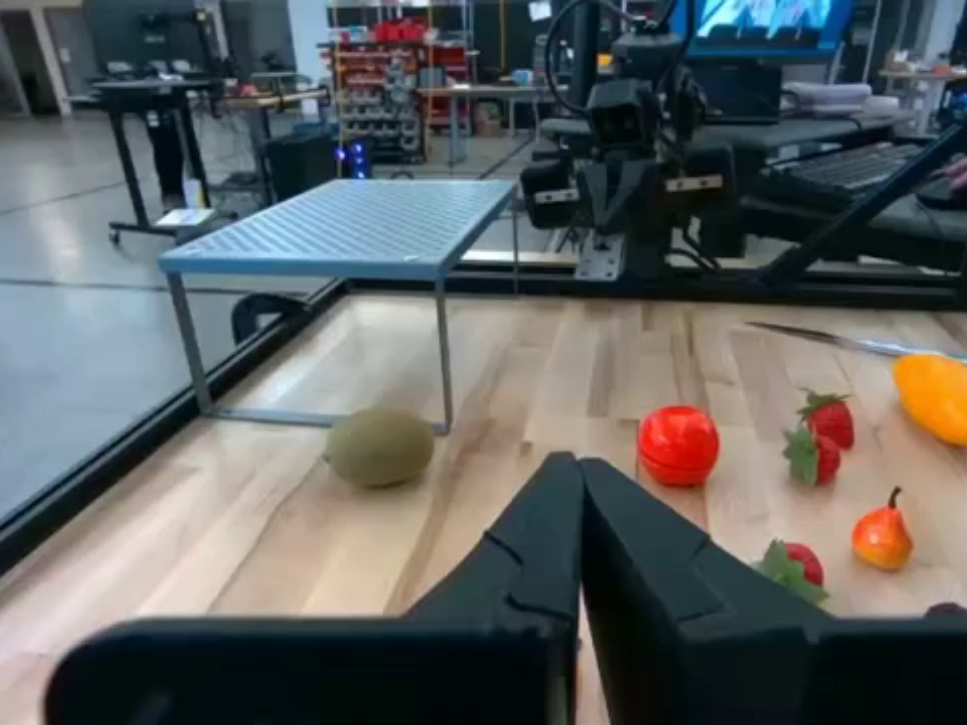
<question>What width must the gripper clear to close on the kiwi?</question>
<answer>Somewhere near 63 mm.</answer>
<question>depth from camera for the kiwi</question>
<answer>Looks like 391 mm.</answer>
